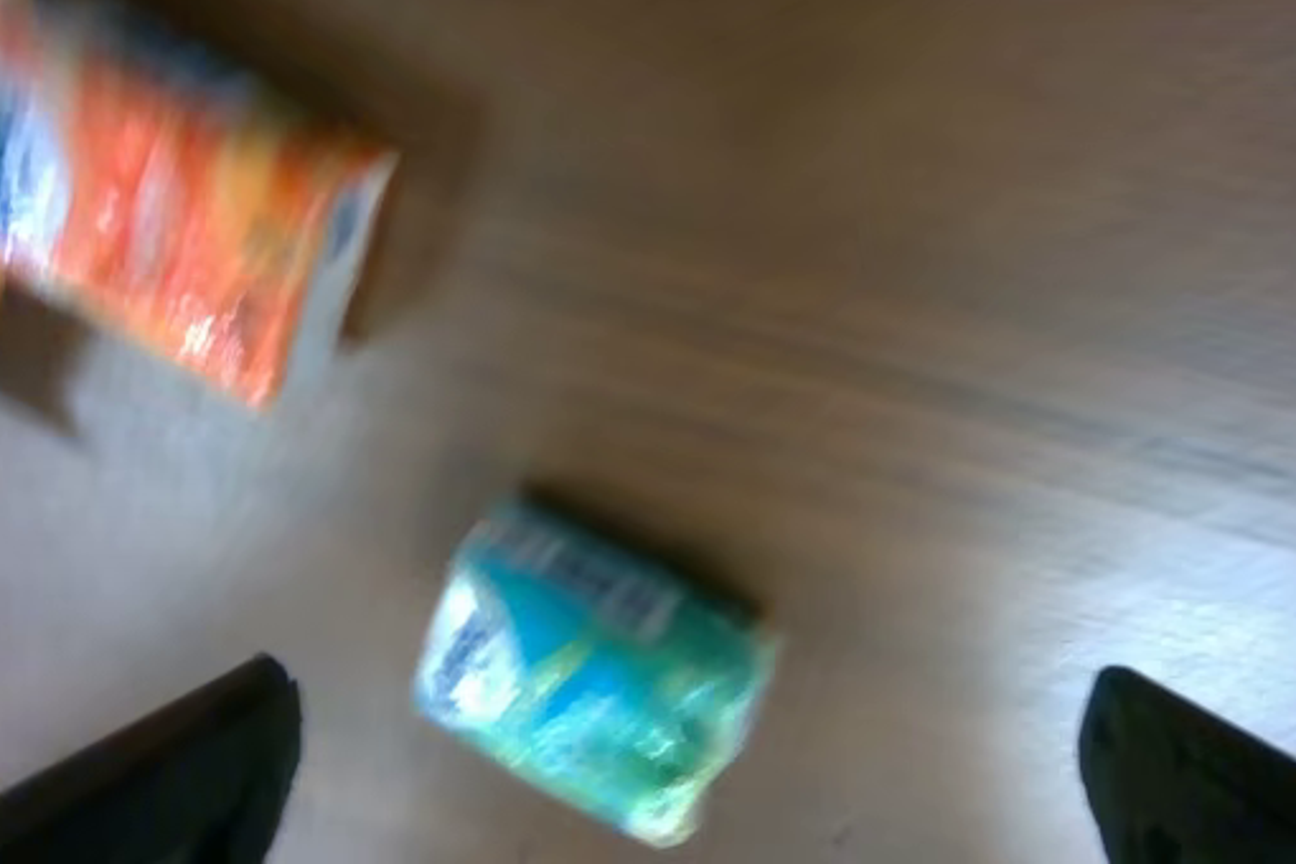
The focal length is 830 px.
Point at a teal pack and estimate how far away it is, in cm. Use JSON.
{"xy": [595, 672], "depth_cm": 17.7}
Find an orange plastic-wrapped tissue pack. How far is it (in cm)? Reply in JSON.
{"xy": [171, 202], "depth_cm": 15.6}
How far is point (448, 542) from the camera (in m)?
0.212
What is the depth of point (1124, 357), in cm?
15.3
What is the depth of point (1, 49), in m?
0.152
